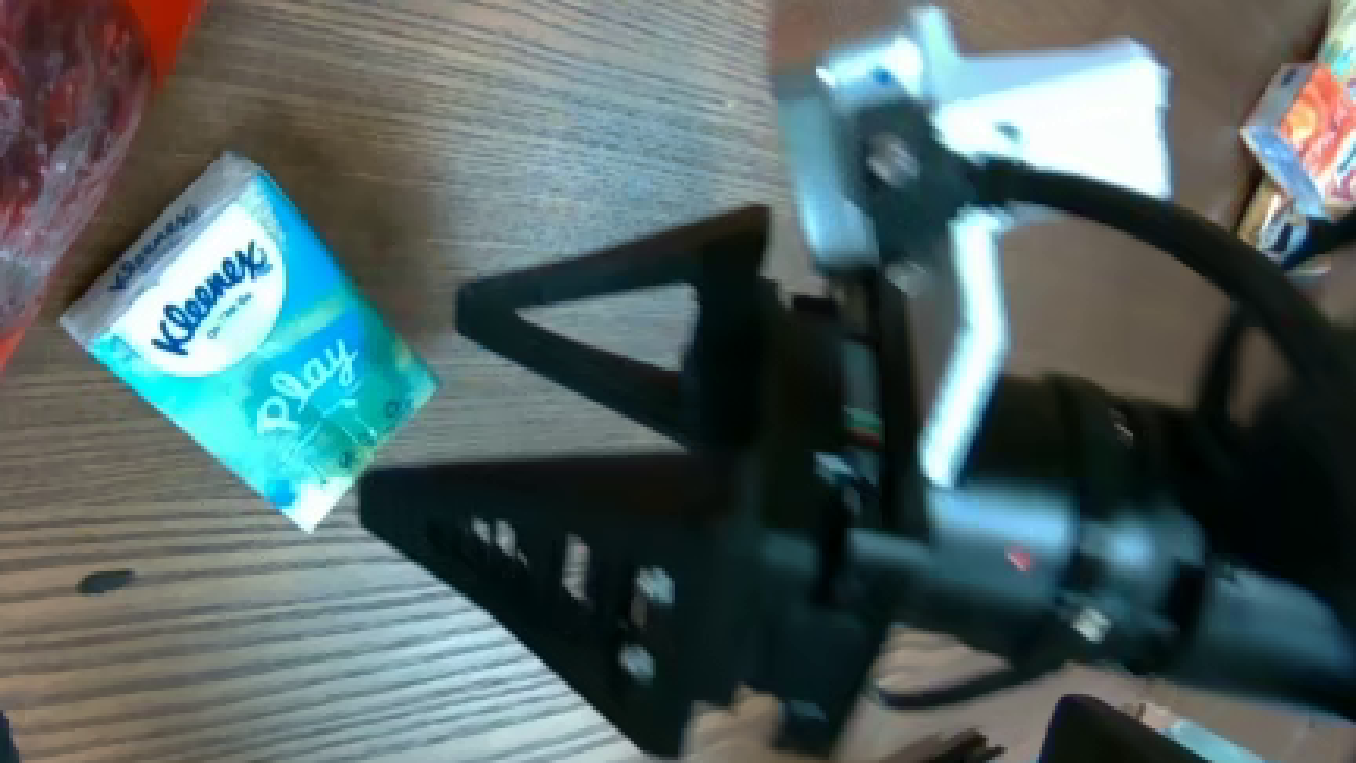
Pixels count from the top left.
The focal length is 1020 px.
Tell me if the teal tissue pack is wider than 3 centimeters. Yes.
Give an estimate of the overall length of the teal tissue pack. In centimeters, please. The overall length of the teal tissue pack works out to 7.1 centimeters.
